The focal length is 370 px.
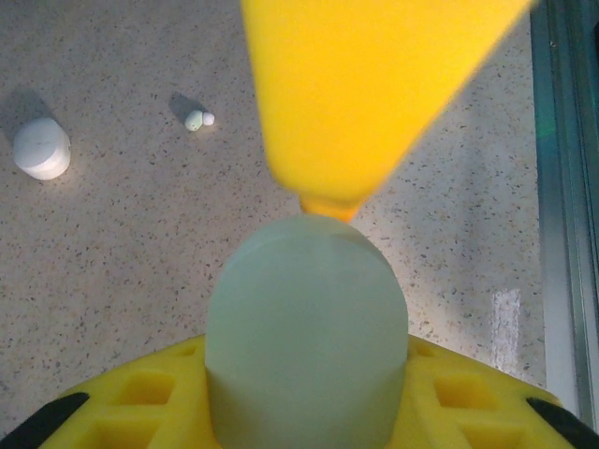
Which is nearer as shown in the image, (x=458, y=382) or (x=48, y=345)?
(x=458, y=382)

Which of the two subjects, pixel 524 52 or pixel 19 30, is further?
pixel 19 30

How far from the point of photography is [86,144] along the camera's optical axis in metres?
0.347

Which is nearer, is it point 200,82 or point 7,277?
point 7,277

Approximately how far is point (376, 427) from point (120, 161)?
33.4cm

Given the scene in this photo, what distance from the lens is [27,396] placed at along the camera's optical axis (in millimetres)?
242

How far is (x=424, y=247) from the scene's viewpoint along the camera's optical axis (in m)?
0.264

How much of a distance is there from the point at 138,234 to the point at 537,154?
0.330 metres

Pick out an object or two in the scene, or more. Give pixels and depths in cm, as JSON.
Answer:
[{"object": "pale mint charging case", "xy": [307, 327], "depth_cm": 6.4}]

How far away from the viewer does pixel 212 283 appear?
0.267 metres

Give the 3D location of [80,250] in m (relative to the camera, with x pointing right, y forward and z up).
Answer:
(-0.177, 0.292, -0.021)

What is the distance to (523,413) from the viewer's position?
5.6 centimetres

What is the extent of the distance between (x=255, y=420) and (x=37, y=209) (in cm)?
33.7

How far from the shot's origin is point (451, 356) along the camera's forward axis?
0.238ft

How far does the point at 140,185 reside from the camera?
0.317 meters

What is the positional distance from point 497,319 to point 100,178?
0.337 m

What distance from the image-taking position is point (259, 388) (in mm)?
65

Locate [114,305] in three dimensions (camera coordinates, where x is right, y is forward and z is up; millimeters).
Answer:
(-136, 267, -60)
